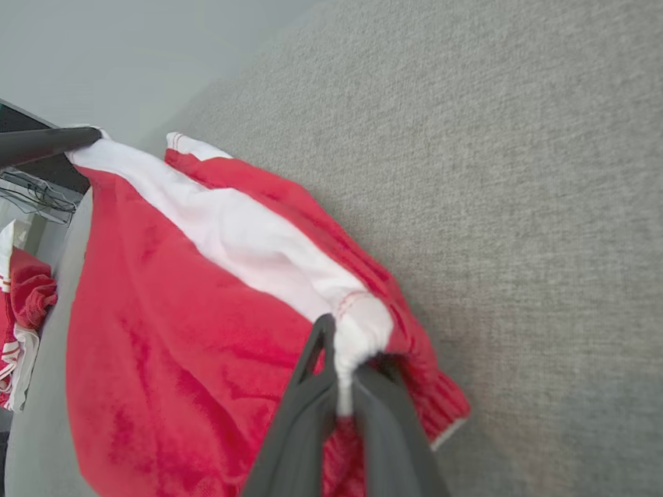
what is distance of the spot at pixel <432, 169> to the camera
Options: 5.2 centimetres | 8.5 centimetres | 13.8 centimetres
Answer: 13.8 centimetres
The spot at pixel <255, 348> and the spot at pixel <506, 267>: which one is nearer to the camera?
Options: the spot at pixel <255, 348> | the spot at pixel <506, 267>
Answer: the spot at pixel <506, 267>
depth from camera for the spot at pixel <306, 23>
Options: 25.5 centimetres | 82.3 centimetres | 45.8 centimetres | 147.9 centimetres
Answer: 25.5 centimetres
Could you check which is nearer to the camera, the spot at pixel <574, 276> or the spot at pixel <22, 414>?
Options: the spot at pixel <574, 276> | the spot at pixel <22, 414>
Answer: the spot at pixel <574, 276>
What depth does the camera see the spot at pixel <110, 169> at?
Options: 51.7 centimetres | 98.1 centimetres | 27.2 centimetres
Answer: 27.2 centimetres
